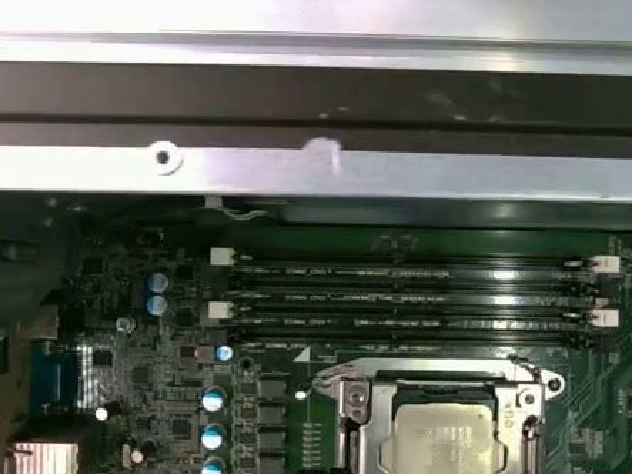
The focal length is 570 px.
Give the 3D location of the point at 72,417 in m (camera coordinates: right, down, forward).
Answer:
(-0.097, 0.072, 0.216)

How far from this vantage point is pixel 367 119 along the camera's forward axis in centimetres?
8.2

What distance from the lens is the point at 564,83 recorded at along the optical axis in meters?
0.084

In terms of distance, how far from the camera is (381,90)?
8.3 cm

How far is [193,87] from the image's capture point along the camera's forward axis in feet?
0.267

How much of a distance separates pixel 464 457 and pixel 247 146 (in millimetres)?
183

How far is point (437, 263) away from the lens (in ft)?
0.759

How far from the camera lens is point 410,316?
9.04 inches

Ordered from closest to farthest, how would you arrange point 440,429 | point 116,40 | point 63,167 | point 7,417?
point 63,167, point 7,417, point 440,429, point 116,40

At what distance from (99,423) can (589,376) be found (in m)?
0.201

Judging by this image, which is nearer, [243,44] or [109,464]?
[109,464]

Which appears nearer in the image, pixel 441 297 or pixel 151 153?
pixel 151 153

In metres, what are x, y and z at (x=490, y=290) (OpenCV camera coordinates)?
(0.070, 0.022, 0.232)

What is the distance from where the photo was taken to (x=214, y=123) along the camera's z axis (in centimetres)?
8.2

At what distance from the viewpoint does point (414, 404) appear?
0.222 metres

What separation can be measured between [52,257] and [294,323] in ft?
0.318

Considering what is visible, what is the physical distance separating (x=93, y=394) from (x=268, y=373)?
0.072m

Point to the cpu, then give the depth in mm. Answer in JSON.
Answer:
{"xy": [448, 457], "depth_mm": 220}
